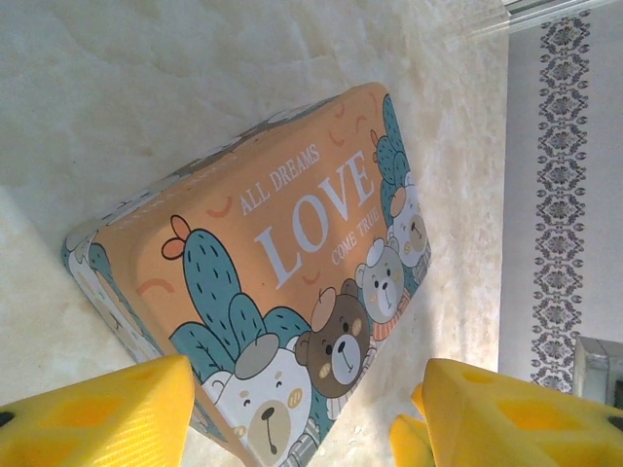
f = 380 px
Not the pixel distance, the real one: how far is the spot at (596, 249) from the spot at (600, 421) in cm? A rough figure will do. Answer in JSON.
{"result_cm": 70}

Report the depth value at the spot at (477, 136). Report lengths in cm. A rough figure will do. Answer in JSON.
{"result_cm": 54}

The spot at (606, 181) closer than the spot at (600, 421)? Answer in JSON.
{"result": false}

